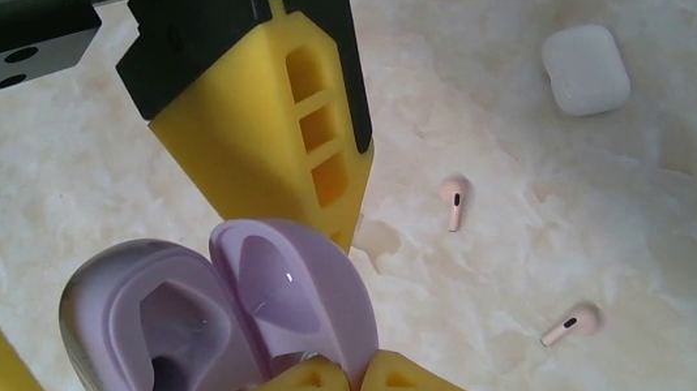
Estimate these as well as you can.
**Question:** If you pull the purple case at column 145, row 347 toward the centre of the photo, on which side of it are you, right or left?
**Answer:** right

**Question:** Is the left half of the image free of the white case at column 585, row 71?
**Answer:** yes

**Question:** Suppose a sheet of paper hides the photo's right half. Would most of the purple case at column 145, row 347 be hidden?
**Answer:** no

